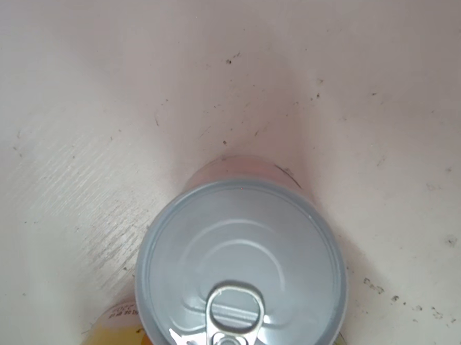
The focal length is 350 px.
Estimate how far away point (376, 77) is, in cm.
16.9
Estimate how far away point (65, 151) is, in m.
0.182
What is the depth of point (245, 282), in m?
0.124
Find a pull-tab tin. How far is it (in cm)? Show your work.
Pixel: (231, 342)
Edges: (205, 328), (259, 328)
Apparent span = 259 - 205 = 54 px
Physical span ≈ 2.0 cm
Distance = focal length * physical span / apparent span = 350 * 2.0 / 54 = 13.0 cm
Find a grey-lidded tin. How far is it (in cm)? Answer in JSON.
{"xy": [241, 277], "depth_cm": 12.4}
